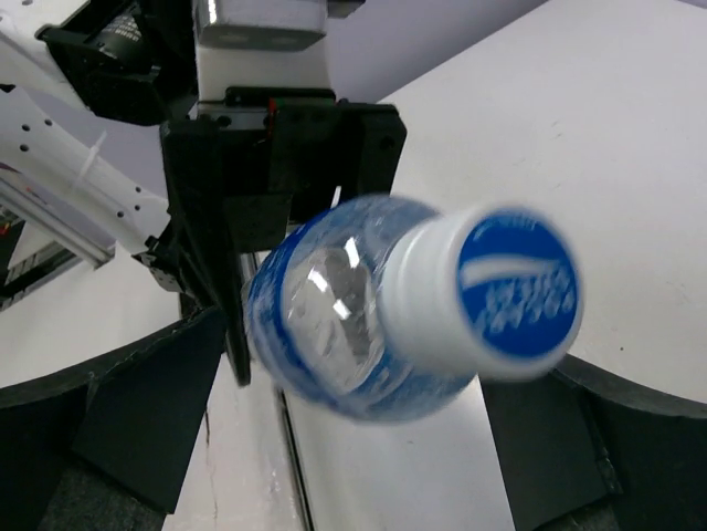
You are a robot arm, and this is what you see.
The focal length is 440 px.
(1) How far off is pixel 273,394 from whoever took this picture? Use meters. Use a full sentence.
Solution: The depth of pixel 273,394 is 0.48 m.
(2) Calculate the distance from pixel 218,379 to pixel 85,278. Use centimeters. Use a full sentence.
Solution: The Euclidean distance from pixel 218,379 to pixel 85,278 measures 47 cm.
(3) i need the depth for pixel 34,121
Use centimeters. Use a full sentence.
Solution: Along the camera's viewing axis, pixel 34,121 is 41 cm out.
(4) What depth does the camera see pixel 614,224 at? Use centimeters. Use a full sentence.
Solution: The distance from the camera to pixel 614,224 is 44 cm.
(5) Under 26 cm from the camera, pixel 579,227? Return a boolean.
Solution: false
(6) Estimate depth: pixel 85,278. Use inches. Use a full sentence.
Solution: Measured from the camera, pixel 85,278 is 32 in away.
